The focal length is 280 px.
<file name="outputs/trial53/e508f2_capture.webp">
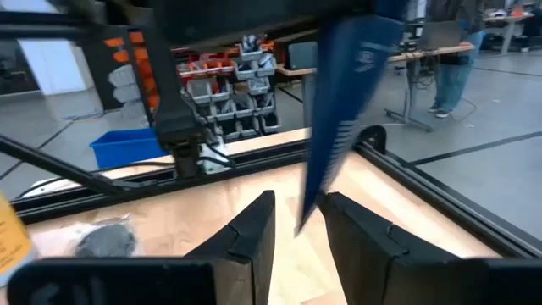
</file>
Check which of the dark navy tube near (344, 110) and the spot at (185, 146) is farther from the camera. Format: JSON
{"value": "spot at (185, 146)"}

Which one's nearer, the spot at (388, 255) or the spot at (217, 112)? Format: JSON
{"value": "spot at (388, 255)"}

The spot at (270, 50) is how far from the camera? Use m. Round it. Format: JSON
{"value_m": 2.1}

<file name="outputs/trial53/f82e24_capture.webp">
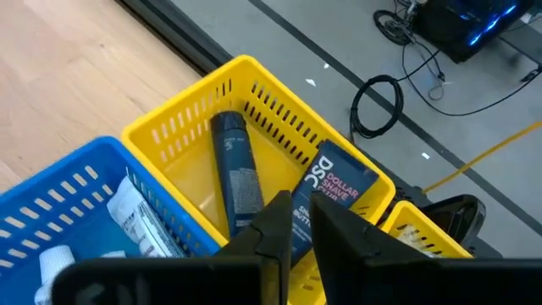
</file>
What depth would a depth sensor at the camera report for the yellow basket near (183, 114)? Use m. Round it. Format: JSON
{"value_m": 0.2}

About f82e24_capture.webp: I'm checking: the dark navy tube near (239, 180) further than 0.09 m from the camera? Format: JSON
{"value": true}

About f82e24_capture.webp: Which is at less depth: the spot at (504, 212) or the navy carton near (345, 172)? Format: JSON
{"value": "navy carton near (345, 172)"}

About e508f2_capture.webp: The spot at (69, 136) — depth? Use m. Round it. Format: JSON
{"value_m": 3.2}

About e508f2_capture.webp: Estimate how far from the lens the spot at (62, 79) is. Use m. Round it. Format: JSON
{"value_m": 4.3}

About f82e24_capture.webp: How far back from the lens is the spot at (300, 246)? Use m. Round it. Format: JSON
{"value_m": 0.2}

